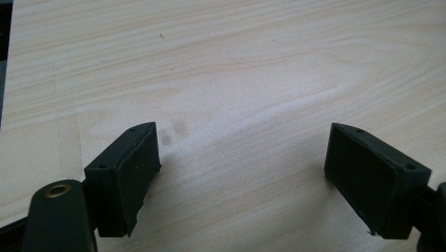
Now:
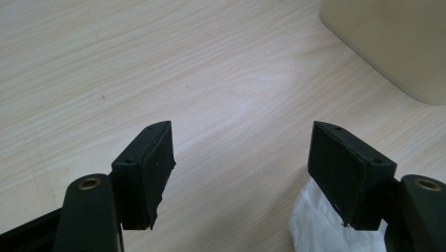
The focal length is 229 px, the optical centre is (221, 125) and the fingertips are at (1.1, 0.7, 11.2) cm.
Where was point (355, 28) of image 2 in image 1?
out of view
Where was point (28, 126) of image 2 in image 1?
[62, 55]
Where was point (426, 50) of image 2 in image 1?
out of view
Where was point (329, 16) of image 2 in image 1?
out of view
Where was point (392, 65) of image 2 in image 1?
out of view
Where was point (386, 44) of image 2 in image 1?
out of view
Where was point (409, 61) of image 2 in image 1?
out of view
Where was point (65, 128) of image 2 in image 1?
[108, 64]
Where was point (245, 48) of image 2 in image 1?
[351, 9]
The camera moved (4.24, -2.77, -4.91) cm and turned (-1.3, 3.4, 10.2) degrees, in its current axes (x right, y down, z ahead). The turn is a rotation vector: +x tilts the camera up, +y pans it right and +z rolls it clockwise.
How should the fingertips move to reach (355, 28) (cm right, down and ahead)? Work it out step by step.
Same point in image 1: out of view, so can't triangulate
Depth by eye ≈ 19.0 cm
Right of the camera ≈ 11.2 cm
Down from the camera ≈ -8.2 cm
Offset = (right, down, depth) - fingertips = (11.2, -8.2, 19.0) - (1.1, 0.7, 11.2) = (10.1, -8.9, 7.8) cm
Between the fingers? no
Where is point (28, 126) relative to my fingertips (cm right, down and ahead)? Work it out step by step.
Same point in image 1: (62, 55)
Lens distortion: small
Without the rotation = (62, 55) rotated by (1.3, -3.4, -10.2) degrees = (29, 78)
Parallax in y = 78 - 126 = -48 px
Pixels from centre = 78 - 125 = -47 px
Depth = (focal length * move down - pixels from centre * move ahead) / parallax = (229 * (-2.77) - (-47) * (-4.91)) / (-48) = (-634.33 - 230.77) / (-48) = -865.1 / (-48) = 18.0 cm
Right of the camera ≈ -15.4 cm
Down from the camera ≈ 0.1 cm
Offset = (right, down, depth) - fingertips = (-15.4, 0.1, 18.0) - (1.1, 0.7, 11.2) = (-16.5, -0.6, 6.8) cm
Between the fingers? no
